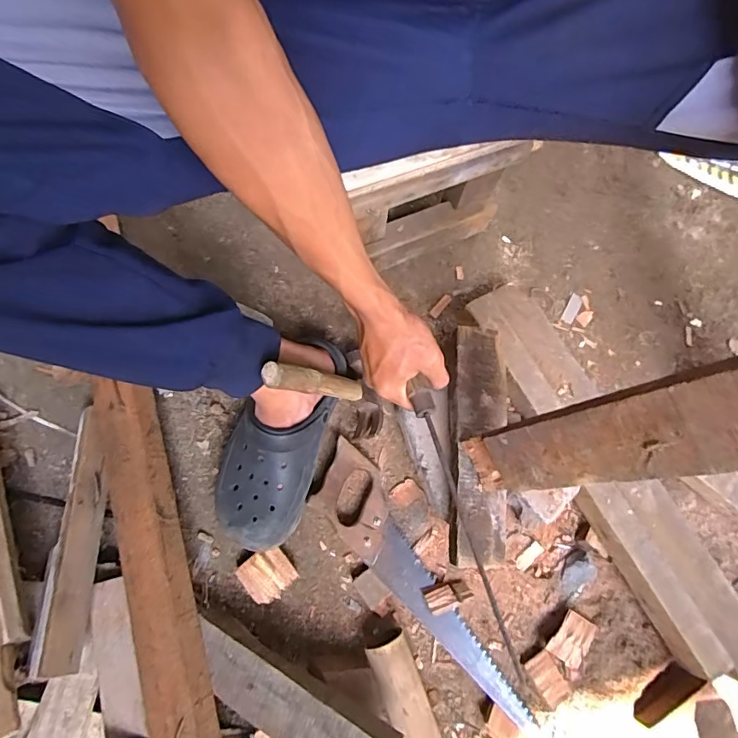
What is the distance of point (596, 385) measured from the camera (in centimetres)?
70.1

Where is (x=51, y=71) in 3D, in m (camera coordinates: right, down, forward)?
(-0.184, -0.173, 0.279)

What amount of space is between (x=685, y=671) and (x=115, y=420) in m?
0.760

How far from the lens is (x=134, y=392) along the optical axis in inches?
23.22

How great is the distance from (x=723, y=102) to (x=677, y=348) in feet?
1.676

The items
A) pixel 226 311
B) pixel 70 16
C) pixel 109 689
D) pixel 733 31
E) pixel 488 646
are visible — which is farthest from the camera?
pixel 488 646

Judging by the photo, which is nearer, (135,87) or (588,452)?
(135,87)

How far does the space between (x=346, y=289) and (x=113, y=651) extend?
49.2 centimetres

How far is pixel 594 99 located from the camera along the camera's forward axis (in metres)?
0.340

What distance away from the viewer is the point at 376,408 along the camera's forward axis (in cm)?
65.0

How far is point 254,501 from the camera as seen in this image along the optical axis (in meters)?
0.569

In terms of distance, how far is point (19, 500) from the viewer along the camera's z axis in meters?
0.615

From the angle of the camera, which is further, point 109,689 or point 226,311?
point 109,689

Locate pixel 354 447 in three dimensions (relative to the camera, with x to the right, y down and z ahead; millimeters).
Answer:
(-19, 103, 635)

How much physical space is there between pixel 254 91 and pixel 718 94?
0.300 metres

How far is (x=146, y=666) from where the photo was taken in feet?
1.668

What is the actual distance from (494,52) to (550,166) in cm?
52.8

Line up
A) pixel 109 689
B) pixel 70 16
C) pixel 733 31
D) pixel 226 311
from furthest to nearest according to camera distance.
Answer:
pixel 109 689 → pixel 226 311 → pixel 733 31 → pixel 70 16

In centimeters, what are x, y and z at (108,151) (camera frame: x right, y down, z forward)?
(-16.4, -13.7, 30.3)

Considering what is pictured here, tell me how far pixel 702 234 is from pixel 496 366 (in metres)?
0.514

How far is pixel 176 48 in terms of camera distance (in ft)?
0.795

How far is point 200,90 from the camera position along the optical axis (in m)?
0.262
